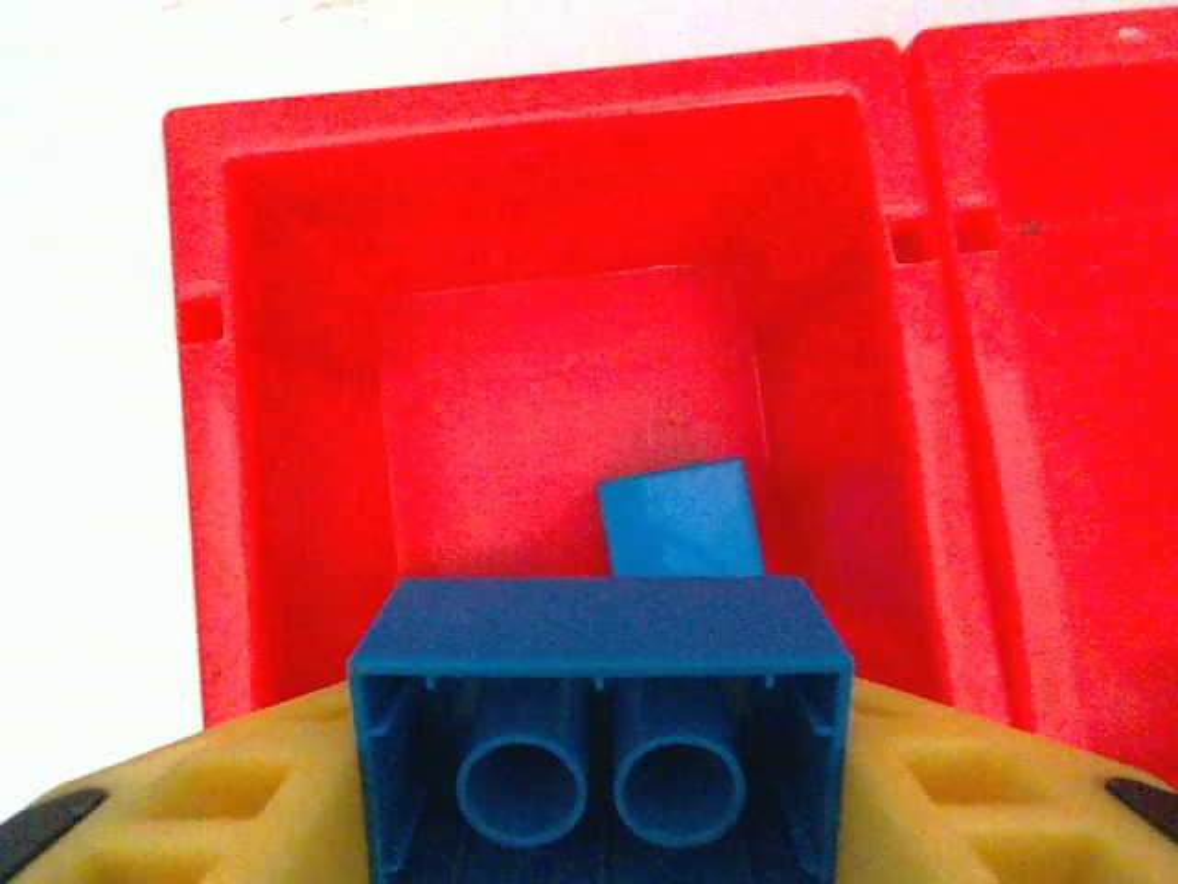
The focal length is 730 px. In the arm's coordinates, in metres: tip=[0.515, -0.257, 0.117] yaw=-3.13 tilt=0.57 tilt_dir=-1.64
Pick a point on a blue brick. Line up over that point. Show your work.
Blue brick: at (597, 673)
Spot straight below the gripper: (602, 710)
Error right in the image ≈ -0.002 m
Error up in the image ≈ 0.010 m
Image right, in the arm's axes = (cos(yaw), sin(yaw)) = (cos(-3.13), sin(-3.13)) = (-1.000, -0.012)
Image up, in the arm's axes = (-sin(yaw), cos(yaw)) = (0.012, -1.000)
Move = error right × image right + error up × image up = -0.002 × (-1.000, -0.012) + 0.010 × (0.012, -1.000) = (0.002, -0.010) m
Target = tip + move = (0.515, -0.257) + (0.002, -0.010) = (0.517, -0.267) m
Distance to move = √(0.002² + (-0.010)²) = 0.010 m
Lined up before the move (within 0.02 m)? 0.010 < 0.02, so yes
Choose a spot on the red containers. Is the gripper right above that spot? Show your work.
Red containers: at (277, 240)
Spot straight below the gripper: (602, 710)
Error right in the image ≈ -0.055 m
Error up in the image ≈ 0.075 m
Image right, in the arm's axes = (cos(yaw), sin(yaw)) = (cos(-3.13), sin(-3.13)) = (-1.000, -0.012)
Image up, in the arm's axes = (-sin(yaw), cos(yaw)) = (0.012, -1.000)
Move = error right × image right + error up × image up = -0.055 × (-1.000, -0.012) + 0.075 × (0.012, -1.000) = (0.056, -0.074) m
Target = tip + move = (0.515, -0.257) + (0.056, -0.074) = (0.571, -0.331) m
Distance to move = √(0.056² + (-0.074)²) = 0.093 m
Lined up (within 0.02 m)? 0.093 ≥ 0.02, so no
